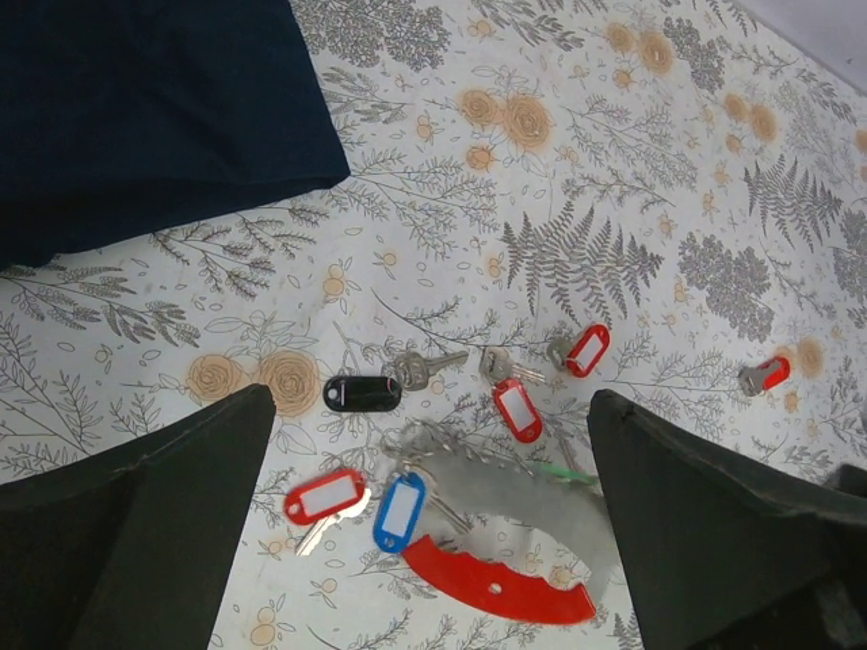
<question>Moving the red-tagged key seen at (339, 490) only sideways to close the gap with the red tag seen at (512, 402), does it go left or right?</question>
<answer>right</answer>
<question>Going to the red tag seen at (512, 402) and then back again, does the gripper move leftward first, in the camera's view?</question>
<answer>no</answer>
